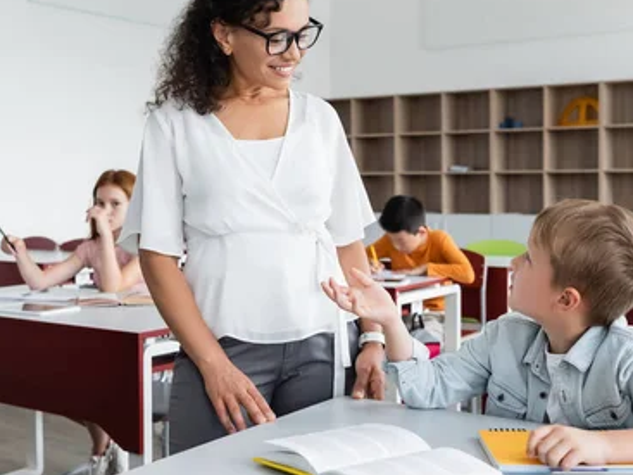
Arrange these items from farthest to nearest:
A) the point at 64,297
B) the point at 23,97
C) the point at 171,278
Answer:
the point at 23,97, the point at 64,297, the point at 171,278

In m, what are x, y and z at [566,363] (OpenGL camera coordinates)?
(0.39, -0.19, -1.42)

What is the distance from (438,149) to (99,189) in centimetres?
521

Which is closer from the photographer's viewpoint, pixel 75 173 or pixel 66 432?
pixel 66 432

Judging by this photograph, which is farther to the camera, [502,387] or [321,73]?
[321,73]

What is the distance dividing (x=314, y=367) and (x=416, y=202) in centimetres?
312

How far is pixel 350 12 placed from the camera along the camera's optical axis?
29.4 feet

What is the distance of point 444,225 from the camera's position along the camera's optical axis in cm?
818

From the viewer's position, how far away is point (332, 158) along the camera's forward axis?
1.62 meters

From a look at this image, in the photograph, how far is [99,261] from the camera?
11.4 ft

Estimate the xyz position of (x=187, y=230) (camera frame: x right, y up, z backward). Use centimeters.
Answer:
(-22, 1, -154)

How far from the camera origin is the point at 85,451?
147 inches

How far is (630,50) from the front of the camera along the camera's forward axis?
7465mm

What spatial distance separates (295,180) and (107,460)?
1787mm

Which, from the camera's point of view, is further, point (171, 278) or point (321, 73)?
point (321, 73)

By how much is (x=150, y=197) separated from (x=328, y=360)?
16.1 inches

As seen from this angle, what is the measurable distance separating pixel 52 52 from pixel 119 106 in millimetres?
769

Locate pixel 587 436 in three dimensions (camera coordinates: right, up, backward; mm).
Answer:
(345, -253, -1172)

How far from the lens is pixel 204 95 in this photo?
5.00 ft

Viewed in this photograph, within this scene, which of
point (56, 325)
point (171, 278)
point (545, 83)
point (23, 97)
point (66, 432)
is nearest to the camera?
point (171, 278)

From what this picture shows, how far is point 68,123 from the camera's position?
6645mm

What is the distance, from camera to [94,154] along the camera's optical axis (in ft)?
22.5

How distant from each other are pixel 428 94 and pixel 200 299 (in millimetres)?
7047
